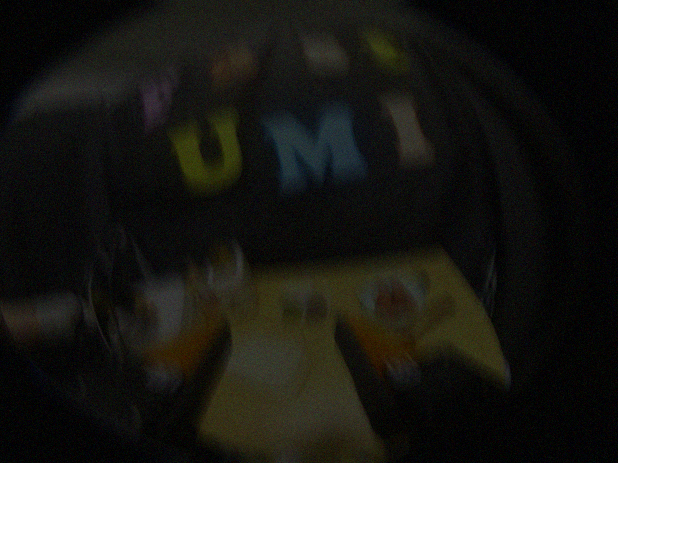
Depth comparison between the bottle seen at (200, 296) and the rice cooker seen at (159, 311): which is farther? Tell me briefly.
The bottle sits farther back.
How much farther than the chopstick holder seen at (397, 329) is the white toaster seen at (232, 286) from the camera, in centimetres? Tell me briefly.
by 12.3 cm
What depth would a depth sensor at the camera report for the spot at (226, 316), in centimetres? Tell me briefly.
Maybe 59.4 cm.
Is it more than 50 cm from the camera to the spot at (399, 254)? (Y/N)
Y
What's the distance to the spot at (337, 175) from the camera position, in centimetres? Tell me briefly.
The camera is 73.3 cm from the spot at (337, 175).
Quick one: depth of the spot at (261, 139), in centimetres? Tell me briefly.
The camera is 69.4 cm from the spot at (261, 139).
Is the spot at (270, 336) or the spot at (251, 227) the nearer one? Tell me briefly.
The spot at (270, 336) is in front.
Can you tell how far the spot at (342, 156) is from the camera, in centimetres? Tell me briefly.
Estimated at 70.8 cm.
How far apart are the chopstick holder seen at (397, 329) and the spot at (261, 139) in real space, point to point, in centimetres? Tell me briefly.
Around 81.7 cm, point to point.
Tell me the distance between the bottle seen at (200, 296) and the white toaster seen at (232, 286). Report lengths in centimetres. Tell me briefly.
12.7 cm
